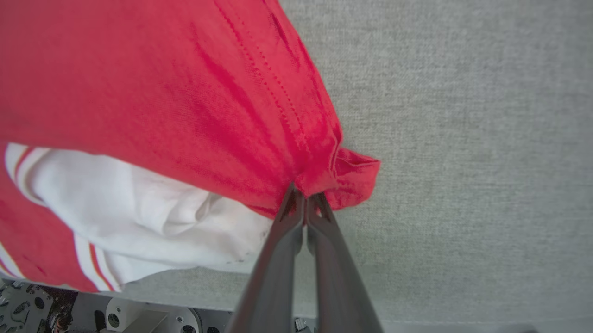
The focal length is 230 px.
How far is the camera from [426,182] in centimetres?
10.6

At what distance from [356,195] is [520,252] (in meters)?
0.092

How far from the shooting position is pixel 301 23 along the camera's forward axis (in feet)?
0.316

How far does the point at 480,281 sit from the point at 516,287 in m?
0.022

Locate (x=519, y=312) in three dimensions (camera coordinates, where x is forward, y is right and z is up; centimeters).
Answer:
(12.2, 12.9, -8.4)

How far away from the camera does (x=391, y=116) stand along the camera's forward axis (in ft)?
0.331

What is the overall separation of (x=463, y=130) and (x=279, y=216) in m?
0.090

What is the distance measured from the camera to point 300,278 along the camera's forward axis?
12.3 cm

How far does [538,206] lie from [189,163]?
165 millimetres

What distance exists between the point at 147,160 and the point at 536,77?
0.176 metres

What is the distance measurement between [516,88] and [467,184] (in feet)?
0.153

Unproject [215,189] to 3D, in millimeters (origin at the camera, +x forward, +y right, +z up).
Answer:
(102, -36, -11)

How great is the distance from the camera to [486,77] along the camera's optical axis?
9.5 cm

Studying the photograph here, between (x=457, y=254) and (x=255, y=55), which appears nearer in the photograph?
(x=255, y=55)

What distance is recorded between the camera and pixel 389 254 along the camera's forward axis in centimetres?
11.6

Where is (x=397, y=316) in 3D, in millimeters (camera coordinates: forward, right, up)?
(127, 58, -85)

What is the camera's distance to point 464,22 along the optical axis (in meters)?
0.092

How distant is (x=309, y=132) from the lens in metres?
0.096

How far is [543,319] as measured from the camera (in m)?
0.123
